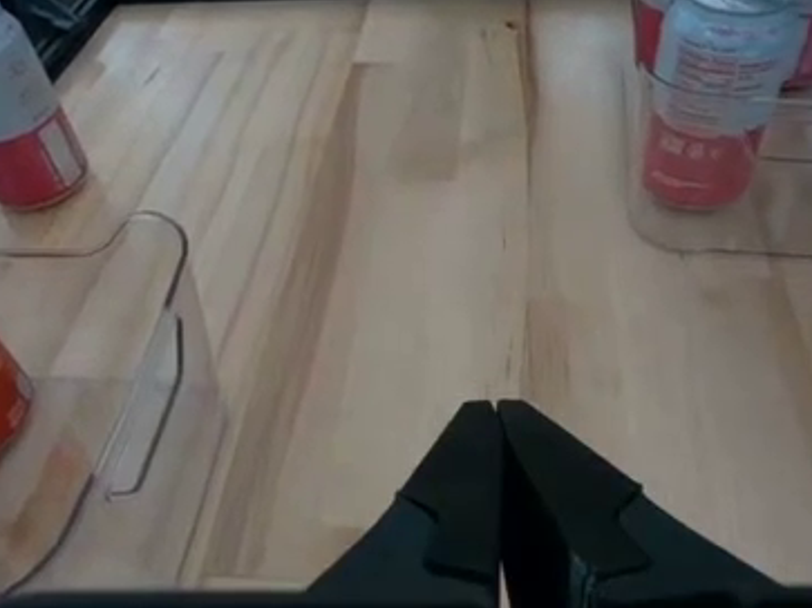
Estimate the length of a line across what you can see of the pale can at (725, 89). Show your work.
Real span ≈ 6.1 cm
Endpoints: (656, 64), (772, 106)
Span in the image = sqrt((772 - 656)^2 + (106 - 64)^2) = 123 px
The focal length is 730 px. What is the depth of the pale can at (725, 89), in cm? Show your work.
Distance from the camera = focal length * real span / span in the image = 730 * 6.1 / 123 = 36.2 cm
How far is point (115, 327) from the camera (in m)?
0.408
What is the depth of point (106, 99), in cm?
57.4
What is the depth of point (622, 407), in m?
0.351
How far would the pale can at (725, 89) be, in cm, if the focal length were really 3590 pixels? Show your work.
Distance from the camera = focal length * real span / span in the image = 3590 * 6.1 / 123 = 178.0 cm
